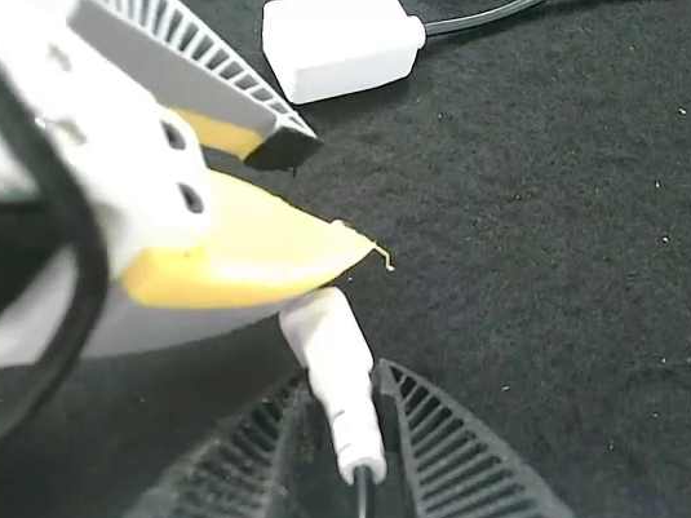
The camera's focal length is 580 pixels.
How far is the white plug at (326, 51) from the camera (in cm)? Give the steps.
Physical size ~ 5.3 cm
Edges: (264, 51), (416, 51)
Size in pixels = 416 - 264 = 152 px
Depth = focal length * physical size / size in pixels = 580 * 5.3 / 152 = 20.2 cm
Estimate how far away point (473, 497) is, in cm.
8.8
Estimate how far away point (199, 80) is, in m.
0.109
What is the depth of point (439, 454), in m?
0.098
